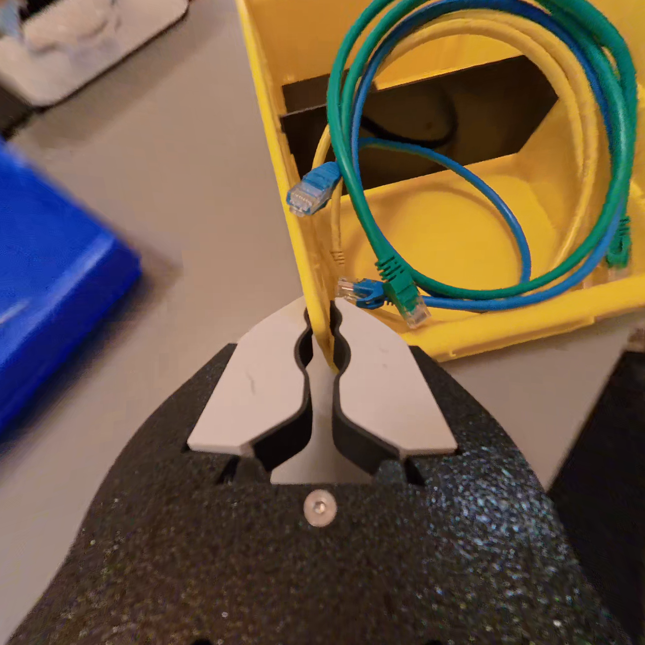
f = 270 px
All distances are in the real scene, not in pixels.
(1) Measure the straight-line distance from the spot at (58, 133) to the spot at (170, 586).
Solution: I'd say 440 millimetres.
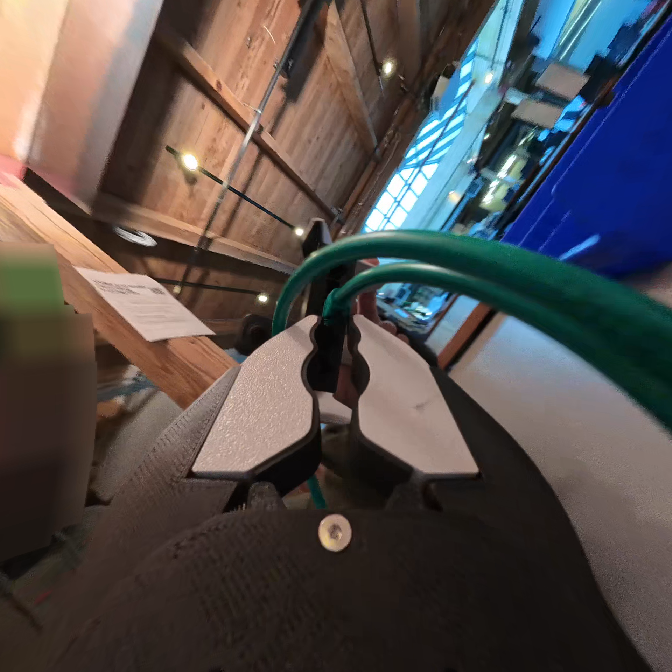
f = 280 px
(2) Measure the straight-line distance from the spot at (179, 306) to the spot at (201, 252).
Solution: I'd say 2625 millimetres.
